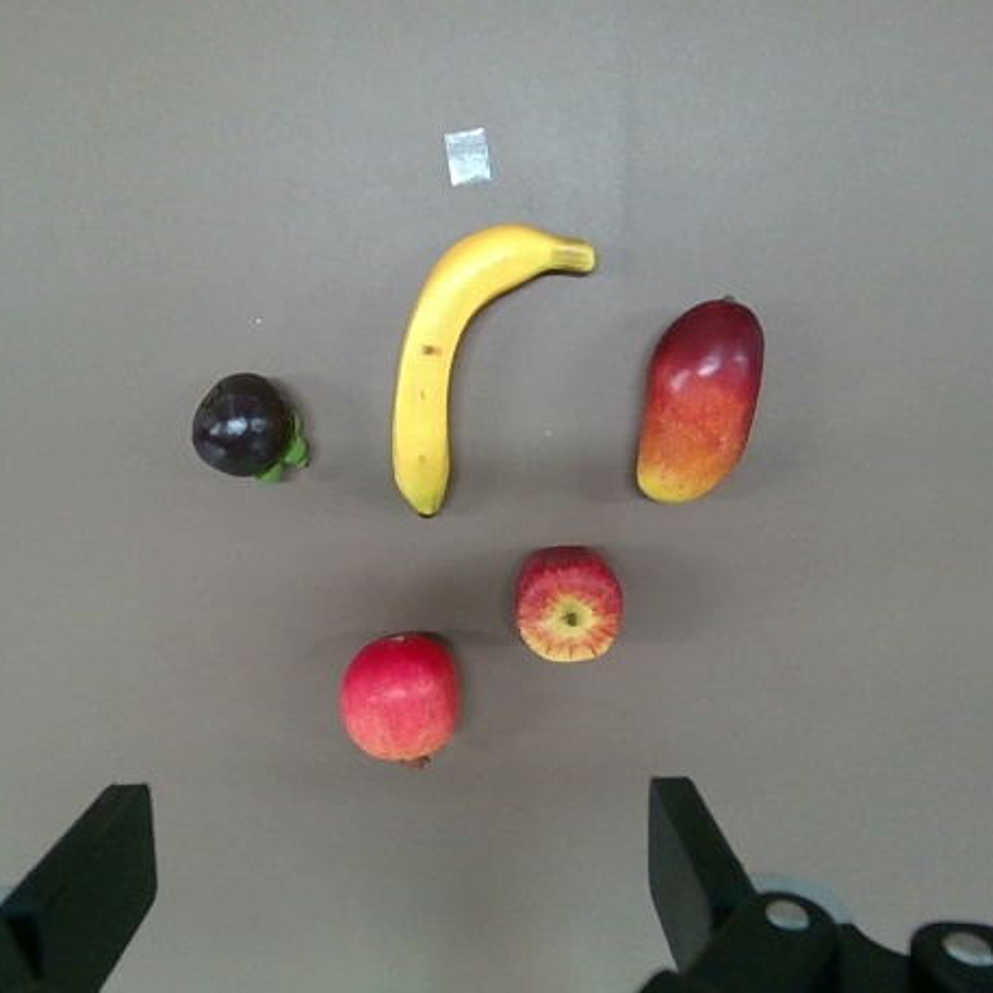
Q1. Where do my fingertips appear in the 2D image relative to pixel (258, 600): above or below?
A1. Below

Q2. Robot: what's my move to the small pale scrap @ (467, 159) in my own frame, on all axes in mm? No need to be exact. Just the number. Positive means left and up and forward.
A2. (-14, 223, 354)

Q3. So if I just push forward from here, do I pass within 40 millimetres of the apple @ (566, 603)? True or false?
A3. False

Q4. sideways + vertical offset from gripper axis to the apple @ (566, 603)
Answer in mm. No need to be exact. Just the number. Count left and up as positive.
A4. (-72, -38)

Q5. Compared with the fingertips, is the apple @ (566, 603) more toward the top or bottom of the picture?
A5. Top

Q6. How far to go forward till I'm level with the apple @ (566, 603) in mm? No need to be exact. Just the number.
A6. 327

